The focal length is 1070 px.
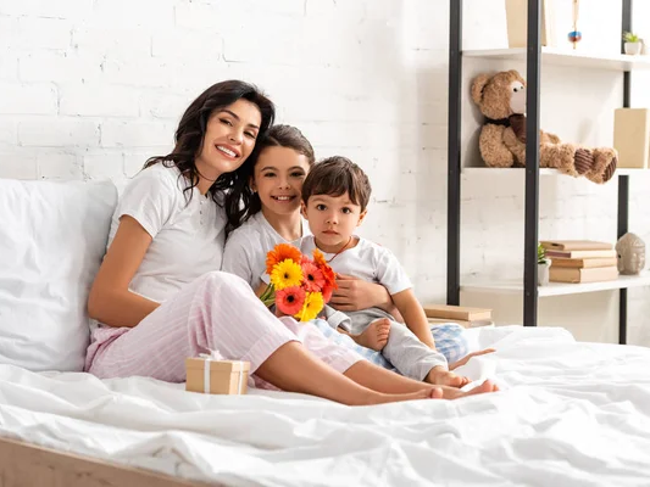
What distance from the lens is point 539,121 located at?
11.8 ft

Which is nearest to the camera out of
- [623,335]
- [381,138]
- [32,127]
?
[32,127]

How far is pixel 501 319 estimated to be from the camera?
3.90 meters

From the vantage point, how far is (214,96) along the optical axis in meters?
2.60

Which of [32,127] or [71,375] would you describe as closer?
[71,375]

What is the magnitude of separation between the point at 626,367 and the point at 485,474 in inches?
37.6

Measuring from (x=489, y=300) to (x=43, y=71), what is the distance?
1.89 metres

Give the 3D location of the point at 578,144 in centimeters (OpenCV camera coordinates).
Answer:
(89, -35, 378)

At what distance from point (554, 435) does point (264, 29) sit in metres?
1.94

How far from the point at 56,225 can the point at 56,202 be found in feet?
0.20

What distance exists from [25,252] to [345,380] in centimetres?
79

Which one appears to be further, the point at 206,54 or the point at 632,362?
the point at 206,54

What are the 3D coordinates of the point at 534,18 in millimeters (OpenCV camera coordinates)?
(664, -713, 3398)

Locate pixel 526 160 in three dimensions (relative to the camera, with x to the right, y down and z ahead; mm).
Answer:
(642, -267, 3423)

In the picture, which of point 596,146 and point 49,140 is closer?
point 49,140

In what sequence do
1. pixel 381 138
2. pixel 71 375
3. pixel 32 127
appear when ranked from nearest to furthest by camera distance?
pixel 71 375 → pixel 32 127 → pixel 381 138

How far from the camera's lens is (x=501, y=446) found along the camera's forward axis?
5.06 ft

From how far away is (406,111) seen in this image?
3648mm

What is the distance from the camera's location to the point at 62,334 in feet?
7.56

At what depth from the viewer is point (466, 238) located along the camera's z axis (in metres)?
3.84

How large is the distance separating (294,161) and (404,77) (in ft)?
3.57

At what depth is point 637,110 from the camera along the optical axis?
13.0 feet

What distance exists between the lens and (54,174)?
2678 mm
